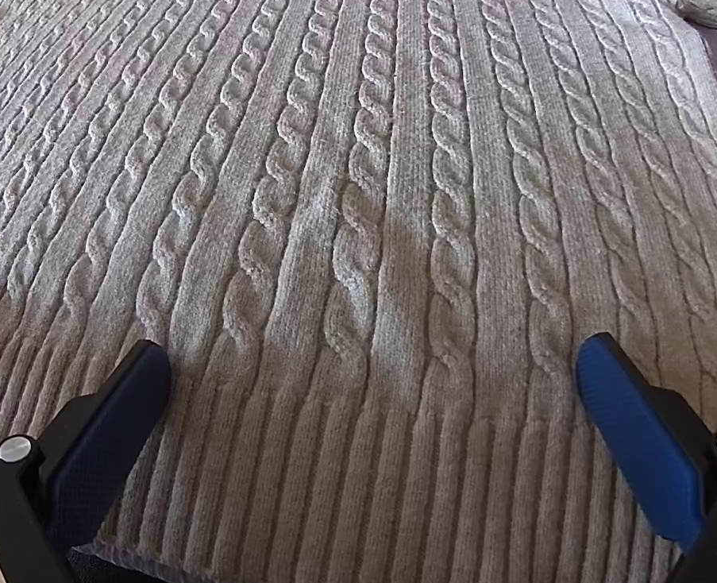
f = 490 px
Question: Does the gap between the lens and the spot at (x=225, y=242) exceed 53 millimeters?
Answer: yes

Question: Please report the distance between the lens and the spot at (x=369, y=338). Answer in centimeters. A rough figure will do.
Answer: 11 centimeters

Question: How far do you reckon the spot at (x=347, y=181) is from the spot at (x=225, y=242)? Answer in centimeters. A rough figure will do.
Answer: 4 centimeters

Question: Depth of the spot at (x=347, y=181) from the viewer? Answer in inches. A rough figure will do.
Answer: 5 inches

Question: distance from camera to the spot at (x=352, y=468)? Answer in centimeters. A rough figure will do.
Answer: 10 centimeters

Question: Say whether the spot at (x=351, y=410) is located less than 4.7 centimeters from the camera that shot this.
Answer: no

